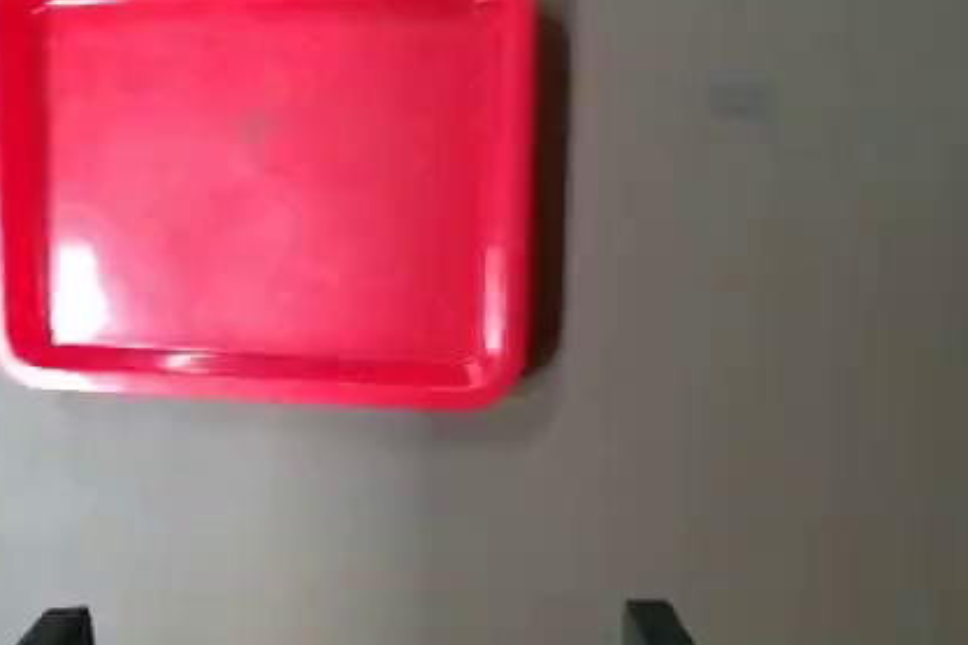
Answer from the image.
For the tool to point directly at the red tray near [263, 163], does it move up or down in the camera picture?
A. up
B. down
A
gripper to the red tray near [263, 163]: go left or go right?
A. right
B. left
B
Is the gripper going to be short of the red tray near [263, 163] even after moving 30 inches in the direction it points?
A. Yes
B. No
B
